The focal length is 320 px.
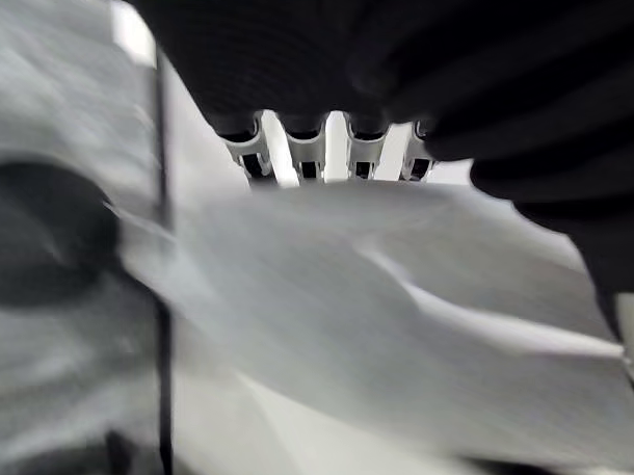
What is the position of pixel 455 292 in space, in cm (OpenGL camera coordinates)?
(9.1, -3.6, -21.0)

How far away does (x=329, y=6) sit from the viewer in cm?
5.4

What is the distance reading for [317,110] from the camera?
0.084 metres

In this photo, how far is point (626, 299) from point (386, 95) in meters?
0.080

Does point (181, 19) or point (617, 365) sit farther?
point (617, 365)

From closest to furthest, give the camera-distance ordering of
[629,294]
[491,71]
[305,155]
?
1. [491,71]
2. [629,294]
3. [305,155]

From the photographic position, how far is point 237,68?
0.071 m

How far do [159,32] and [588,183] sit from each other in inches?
3.39

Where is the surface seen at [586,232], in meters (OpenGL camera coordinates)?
(0.060, 0.001, -0.071)

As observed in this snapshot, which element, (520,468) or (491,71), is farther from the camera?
(520,468)

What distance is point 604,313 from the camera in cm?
9.2

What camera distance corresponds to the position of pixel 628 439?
16.7 centimetres

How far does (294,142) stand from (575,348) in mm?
193

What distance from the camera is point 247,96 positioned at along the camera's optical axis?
0.261 ft

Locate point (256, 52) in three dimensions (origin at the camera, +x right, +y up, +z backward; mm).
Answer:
(-12, 36, -66)

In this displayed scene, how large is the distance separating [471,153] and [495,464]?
0.267 metres

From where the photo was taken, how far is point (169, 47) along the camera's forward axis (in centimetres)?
6.8

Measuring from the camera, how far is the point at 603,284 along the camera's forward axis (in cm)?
8.1

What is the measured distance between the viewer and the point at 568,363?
0.182 m

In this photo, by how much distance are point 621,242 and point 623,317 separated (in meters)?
0.033

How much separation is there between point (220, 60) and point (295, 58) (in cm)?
1.6

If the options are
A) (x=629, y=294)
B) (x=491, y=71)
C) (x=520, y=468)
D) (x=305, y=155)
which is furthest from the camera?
(x=520, y=468)

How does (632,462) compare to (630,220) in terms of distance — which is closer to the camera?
(630,220)
